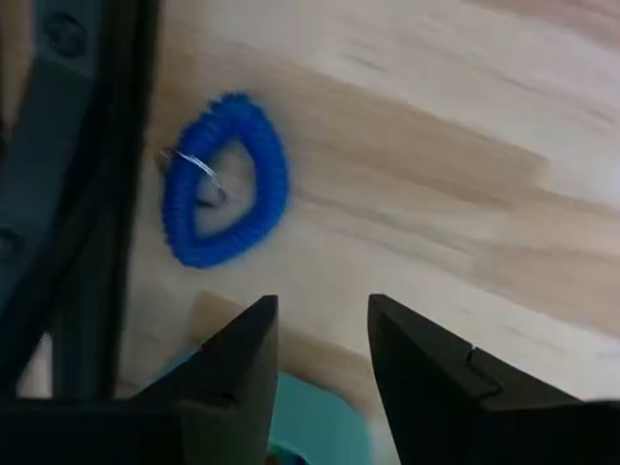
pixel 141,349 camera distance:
7 in
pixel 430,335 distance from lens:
3 in
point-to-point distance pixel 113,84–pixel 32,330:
3 in
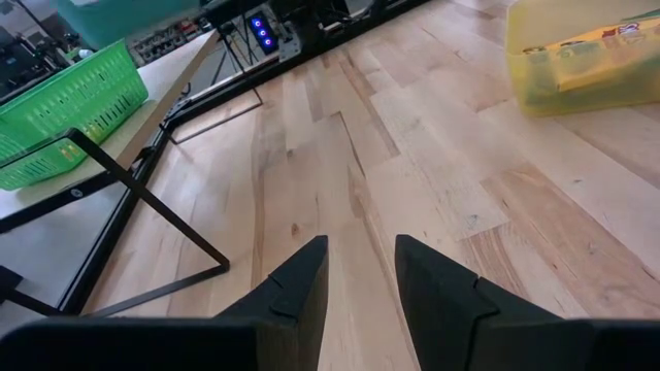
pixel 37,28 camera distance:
160 in
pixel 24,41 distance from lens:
136 in
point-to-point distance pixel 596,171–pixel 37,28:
226 in
